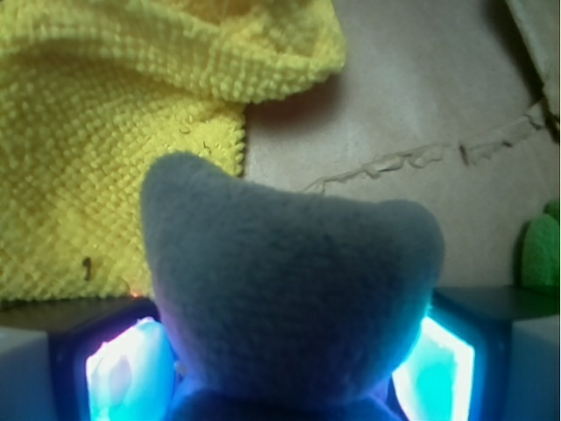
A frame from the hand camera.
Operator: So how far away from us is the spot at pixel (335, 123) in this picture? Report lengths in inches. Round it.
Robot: 3 inches
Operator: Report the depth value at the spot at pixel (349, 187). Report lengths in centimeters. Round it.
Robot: 6 centimeters
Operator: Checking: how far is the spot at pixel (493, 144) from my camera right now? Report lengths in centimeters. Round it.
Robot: 6 centimeters
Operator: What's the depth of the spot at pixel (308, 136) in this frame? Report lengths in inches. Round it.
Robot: 3 inches
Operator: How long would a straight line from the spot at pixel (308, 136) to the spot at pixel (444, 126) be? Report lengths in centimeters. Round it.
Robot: 3 centimeters
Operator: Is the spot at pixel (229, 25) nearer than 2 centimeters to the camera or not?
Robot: Nope
